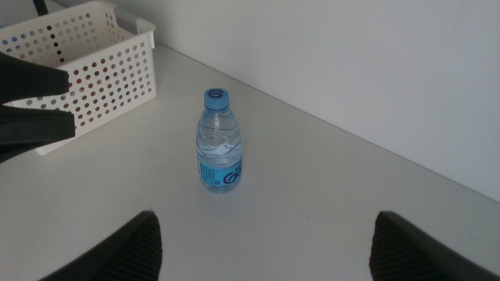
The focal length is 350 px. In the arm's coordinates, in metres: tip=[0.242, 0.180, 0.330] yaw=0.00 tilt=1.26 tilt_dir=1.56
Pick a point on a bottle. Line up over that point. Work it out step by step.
Bottle: at (219, 147)
Where the gripper would land: below the image
Offset right in the image ≈ -0.042 m
Offset up in the image ≈ 0.290 m
Image right, in the arm's axes = (cos(yaw), sin(yaw)) = (cos(0.00), sin(0.00)) = (1.000, 0.000)
Image up, in the arm's axes = (-sin(yaw), cos(yaw)) = (0.000, 1.000)
Move = offset right × image right + offset up × image up = -0.042 × (1.000, 0.000) + 0.290 × (0.000, 1.000) = (-0.042, 0.290) m
New position = tip + move = (0.242, 0.180) + (-0.042, 0.290) = (0.200, 0.470) m
Length of the move = √((-0.042)² + 0.290²) = 0.293 m
Lined up before the move (within 0.02 m)? 0.293 ≥ 0.02, so no
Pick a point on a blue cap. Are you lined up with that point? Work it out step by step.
Blue cap: at (216, 94)
Where the gripper would land: below the image
Offset right in the image ≈ -0.048 m
Offset up in the image ≈ 0.319 m
Image right, in the arm's axes = (cos(yaw), sin(yaw)) = (cos(0.00), sin(0.00)) = (1.000, 0.000)
Image up, in the arm's axes = (-sin(yaw), cos(yaw)) = (0.000, 1.000)
Move = offset right × image right + offset up × image up = -0.048 × (1.000, 0.000) + 0.319 × (0.000, 1.000) = (-0.048, 0.319) m
New position = tip + move = (0.242, 0.180) + (-0.048, 0.319) = (0.194, 0.499) m
Length of the move = √((-0.048)² + 0.319²) = 0.323 m
Lined up (within 0.02 m)? 0.323 ≥ 0.02, so no
